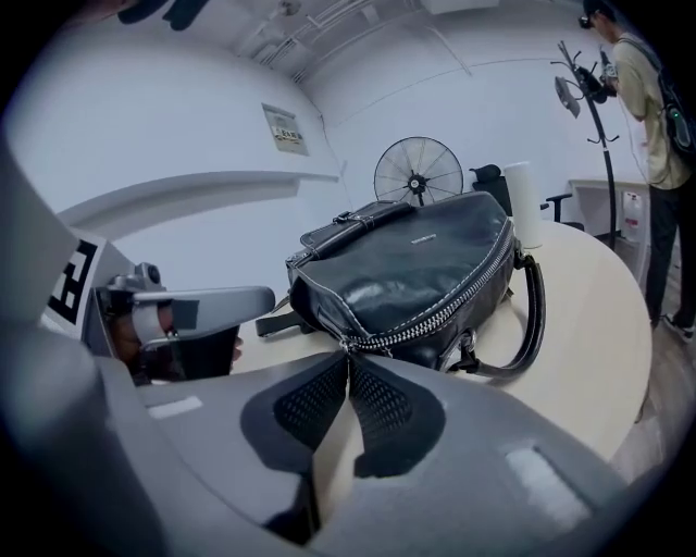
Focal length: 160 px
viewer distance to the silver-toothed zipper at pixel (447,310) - 7.8 cm
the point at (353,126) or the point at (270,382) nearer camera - The point at (270,382)
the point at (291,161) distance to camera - 118.5 cm
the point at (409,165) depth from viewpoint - 121.3 cm
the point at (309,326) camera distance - 27.8 cm
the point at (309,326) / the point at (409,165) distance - 148.6 cm
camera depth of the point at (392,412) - 6.4 cm
